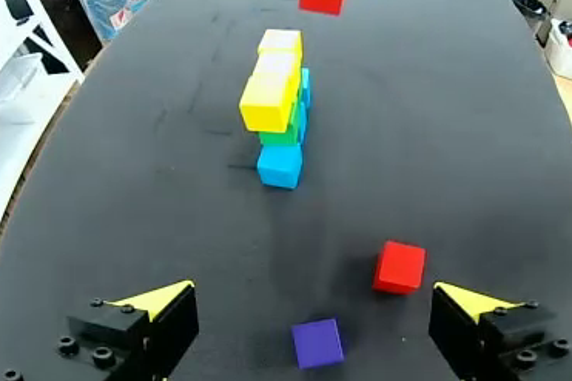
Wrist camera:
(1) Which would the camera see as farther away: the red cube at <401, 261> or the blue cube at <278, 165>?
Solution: blue cube
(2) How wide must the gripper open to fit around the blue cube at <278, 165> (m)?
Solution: 0.04
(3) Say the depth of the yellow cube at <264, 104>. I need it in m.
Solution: 0.22
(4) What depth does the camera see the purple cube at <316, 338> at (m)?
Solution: 0.19
